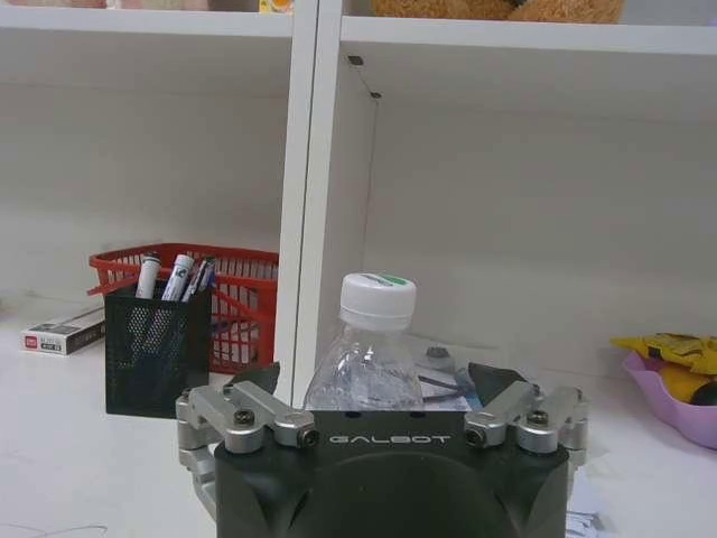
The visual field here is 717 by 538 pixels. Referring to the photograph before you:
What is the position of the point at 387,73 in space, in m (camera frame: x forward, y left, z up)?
(0.419, -0.032, 0.190)

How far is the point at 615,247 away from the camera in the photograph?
54.8 cm

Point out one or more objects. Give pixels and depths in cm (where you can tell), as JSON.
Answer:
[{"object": "black holder", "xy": [155, 340], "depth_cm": 37.8}, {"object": "clear bottle", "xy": [366, 356]}]

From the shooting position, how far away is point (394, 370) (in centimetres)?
18.6

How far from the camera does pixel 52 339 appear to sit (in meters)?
0.500

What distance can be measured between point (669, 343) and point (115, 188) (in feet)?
2.456

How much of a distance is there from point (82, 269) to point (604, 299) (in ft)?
2.497

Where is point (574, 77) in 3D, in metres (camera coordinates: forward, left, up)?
(0.378, -0.191, 0.168)

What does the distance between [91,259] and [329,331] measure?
0.282 metres

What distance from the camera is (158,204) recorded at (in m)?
0.644

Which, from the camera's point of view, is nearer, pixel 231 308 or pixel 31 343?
pixel 231 308

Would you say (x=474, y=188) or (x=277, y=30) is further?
(x=474, y=188)

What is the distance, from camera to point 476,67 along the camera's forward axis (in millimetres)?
373

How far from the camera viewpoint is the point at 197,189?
62.9cm

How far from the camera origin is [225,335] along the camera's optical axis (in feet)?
1.563

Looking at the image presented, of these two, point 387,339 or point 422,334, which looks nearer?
point 387,339

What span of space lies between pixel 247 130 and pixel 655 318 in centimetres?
59.1

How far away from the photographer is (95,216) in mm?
666
